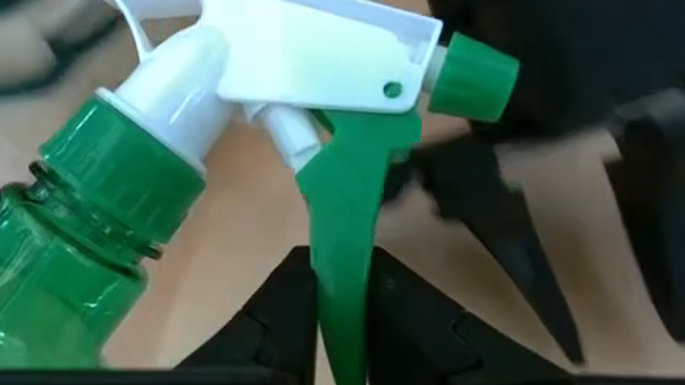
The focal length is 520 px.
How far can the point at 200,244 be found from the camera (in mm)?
266

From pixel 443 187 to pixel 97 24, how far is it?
0.568 feet

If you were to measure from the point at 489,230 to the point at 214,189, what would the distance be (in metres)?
0.160

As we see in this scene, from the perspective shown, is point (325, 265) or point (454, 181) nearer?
point (325, 265)

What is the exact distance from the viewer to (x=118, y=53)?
0.243m

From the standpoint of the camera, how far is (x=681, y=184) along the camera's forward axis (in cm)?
18.7

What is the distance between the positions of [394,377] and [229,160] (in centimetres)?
23.7

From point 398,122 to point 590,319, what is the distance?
0.160 metres

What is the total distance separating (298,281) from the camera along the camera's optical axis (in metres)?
0.086

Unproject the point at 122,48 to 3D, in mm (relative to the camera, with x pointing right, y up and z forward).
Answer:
(-110, 72, 244)

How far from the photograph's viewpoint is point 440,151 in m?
0.185

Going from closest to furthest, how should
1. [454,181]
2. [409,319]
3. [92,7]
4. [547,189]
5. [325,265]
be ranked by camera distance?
1. [409,319]
2. [325,265]
3. [454,181]
4. [92,7]
5. [547,189]

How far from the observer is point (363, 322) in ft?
0.306

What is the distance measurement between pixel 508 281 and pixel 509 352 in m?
0.173

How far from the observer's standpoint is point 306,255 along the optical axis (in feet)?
0.325

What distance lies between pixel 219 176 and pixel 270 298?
0.734 feet

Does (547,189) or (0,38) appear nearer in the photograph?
(0,38)

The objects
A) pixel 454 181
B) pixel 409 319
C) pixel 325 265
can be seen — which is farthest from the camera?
pixel 454 181

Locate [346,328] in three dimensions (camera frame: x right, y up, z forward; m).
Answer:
(0.000, -0.024, 0.093)

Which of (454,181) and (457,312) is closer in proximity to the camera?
(457,312)

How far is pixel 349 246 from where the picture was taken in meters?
0.096

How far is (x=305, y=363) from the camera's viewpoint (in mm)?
68

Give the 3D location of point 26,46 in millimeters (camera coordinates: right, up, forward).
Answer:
(-134, 62, 202)
